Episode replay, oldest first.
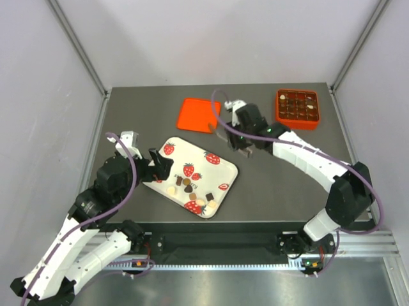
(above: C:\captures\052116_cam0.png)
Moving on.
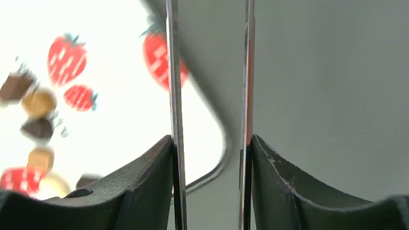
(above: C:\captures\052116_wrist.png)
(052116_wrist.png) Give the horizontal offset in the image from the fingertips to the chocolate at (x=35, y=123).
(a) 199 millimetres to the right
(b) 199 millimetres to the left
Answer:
b
